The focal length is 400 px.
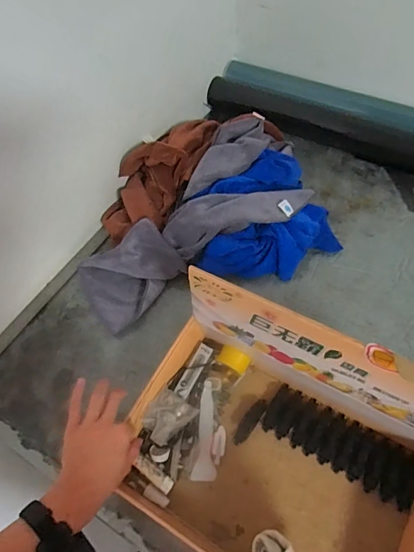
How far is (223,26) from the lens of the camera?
1.060 metres

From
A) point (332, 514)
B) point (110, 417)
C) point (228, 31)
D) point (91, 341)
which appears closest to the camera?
point (110, 417)

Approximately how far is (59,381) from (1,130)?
0.459 m

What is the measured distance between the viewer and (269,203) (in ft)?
2.569

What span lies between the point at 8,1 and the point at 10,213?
34.9 centimetres

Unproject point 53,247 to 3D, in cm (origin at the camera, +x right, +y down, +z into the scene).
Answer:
(-33.1, -6.1, 85.3)

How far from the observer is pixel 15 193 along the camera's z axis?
2.504ft

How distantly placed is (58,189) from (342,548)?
0.799m

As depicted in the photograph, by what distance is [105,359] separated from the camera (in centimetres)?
73.9

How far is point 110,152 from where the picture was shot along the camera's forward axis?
2.954 ft

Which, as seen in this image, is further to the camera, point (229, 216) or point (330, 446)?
point (229, 216)

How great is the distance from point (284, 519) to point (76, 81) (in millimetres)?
850

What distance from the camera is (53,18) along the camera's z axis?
0.694 m

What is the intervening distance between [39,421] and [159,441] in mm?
241

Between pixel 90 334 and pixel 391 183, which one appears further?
pixel 391 183

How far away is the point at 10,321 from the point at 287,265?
577 mm

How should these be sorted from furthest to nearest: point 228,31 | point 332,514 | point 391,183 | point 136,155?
point 228,31 > point 391,183 > point 136,155 > point 332,514

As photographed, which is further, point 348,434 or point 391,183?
point 391,183

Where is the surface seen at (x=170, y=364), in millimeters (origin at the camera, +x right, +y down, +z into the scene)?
(-57, 141, 630)

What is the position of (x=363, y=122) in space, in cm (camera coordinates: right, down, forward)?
(42.2, -41.3, 107.3)

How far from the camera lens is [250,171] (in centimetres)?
80.1

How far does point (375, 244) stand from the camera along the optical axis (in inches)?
33.84

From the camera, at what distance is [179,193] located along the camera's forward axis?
2.857 feet
